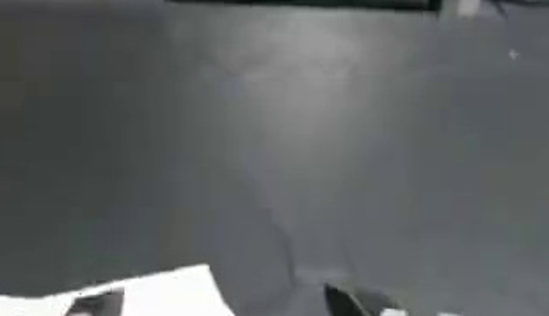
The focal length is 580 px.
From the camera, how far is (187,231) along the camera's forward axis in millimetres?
274

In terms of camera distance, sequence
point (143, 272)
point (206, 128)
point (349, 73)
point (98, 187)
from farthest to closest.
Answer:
point (349, 73)
point (206, 128)
point (98, 187)
point (143, 272)

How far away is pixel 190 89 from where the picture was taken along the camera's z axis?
0.38 meters

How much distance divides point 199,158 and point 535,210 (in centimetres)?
17.4

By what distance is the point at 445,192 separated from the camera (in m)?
0.31

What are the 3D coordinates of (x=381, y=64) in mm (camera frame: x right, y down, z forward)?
(73, -65, 420)

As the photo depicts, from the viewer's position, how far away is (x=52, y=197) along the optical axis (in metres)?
0.28

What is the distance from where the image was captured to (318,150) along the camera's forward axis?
1.099 ft

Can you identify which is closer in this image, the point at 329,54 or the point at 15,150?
the point at 15,150

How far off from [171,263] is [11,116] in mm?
158

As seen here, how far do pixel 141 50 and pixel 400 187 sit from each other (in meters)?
0.21

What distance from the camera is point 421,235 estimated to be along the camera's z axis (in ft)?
0.94

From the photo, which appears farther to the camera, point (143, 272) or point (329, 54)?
point (329, 54)

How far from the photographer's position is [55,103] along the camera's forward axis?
35.2cm

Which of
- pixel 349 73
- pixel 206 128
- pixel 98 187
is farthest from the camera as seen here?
pixel 349 73

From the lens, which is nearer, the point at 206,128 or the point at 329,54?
the point at 206,128

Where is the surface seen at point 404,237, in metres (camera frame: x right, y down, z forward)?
(0.060, 0.038, 0.285)

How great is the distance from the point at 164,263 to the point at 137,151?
0.09m

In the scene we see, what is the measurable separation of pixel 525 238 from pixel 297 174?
0.11 meters

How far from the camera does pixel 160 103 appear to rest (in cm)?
36.1

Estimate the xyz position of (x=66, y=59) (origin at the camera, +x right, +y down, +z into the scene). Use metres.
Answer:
(-0.149, -0.070, 0.399)

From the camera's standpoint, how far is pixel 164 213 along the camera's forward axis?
28.2 cm

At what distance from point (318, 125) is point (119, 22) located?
0.650 ft
